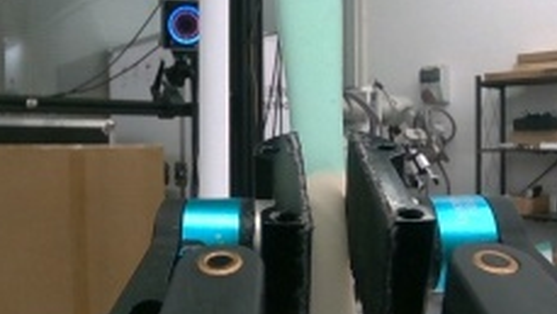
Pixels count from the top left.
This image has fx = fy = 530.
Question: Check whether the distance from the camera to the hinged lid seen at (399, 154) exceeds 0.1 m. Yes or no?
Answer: I'd need a view that shows the hinged lid, and this one doesn't.

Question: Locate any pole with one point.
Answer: (212, 52)

